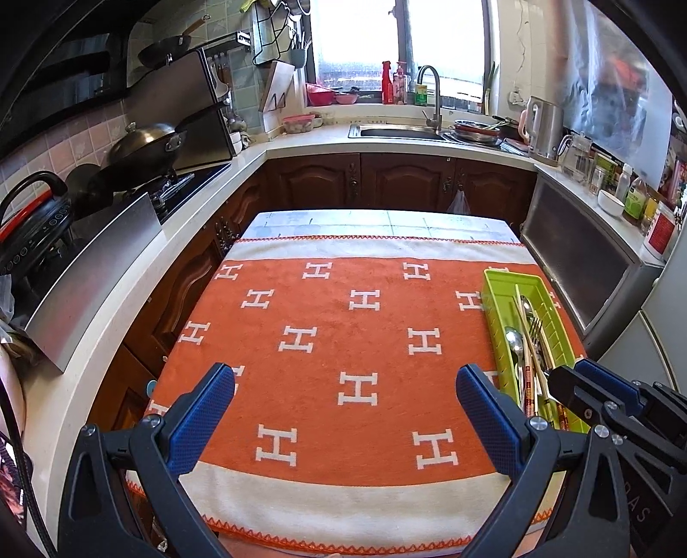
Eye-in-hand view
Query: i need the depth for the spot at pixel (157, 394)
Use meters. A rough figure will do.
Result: About 0.29m
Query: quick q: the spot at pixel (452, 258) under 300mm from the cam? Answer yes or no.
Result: No
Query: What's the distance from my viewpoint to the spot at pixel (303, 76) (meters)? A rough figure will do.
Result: About 1.06m
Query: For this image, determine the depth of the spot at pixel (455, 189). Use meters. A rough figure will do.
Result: About 0.91m
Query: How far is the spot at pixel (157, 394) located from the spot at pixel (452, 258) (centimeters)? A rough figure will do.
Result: About 55cm
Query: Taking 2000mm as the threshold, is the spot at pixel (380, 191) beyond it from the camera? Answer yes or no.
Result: No
